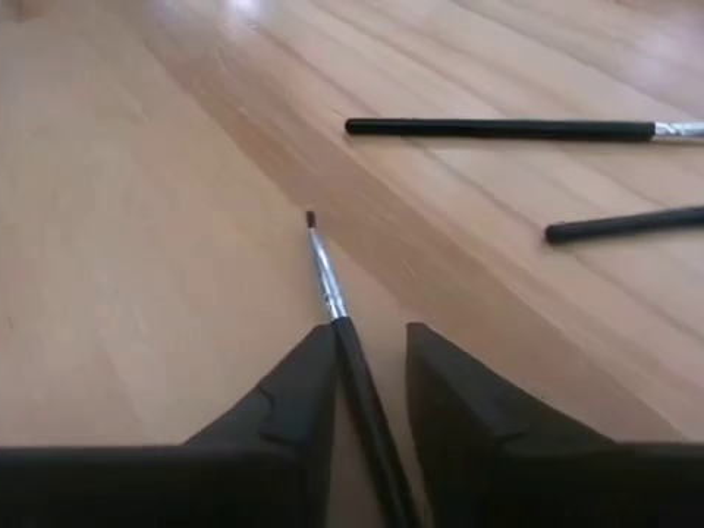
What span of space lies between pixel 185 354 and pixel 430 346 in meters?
0.055

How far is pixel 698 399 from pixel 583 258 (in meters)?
0.037

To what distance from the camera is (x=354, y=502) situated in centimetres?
8.8

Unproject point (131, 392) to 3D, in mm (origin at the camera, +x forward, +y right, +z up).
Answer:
(103, -49, -29)

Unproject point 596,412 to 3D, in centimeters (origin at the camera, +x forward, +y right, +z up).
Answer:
(9.5, 4.8, -2.9)

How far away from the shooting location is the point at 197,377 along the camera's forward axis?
0.104 m

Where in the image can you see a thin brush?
(333, 295)

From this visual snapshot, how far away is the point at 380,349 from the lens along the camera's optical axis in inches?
4.17

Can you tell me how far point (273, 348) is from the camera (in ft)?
0.351

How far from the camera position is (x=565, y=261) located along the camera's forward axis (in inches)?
4.58

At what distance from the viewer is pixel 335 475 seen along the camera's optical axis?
9.1 centimetres

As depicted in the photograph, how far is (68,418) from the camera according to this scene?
0.324 feet

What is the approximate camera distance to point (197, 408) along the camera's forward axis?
3.96 inches

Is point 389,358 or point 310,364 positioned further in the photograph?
point 389,358

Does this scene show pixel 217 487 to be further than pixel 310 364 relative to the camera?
No

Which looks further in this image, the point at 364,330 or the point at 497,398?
the point at 364,330

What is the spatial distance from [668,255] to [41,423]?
148 millimetres

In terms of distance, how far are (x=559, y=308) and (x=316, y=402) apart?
0.216 ft
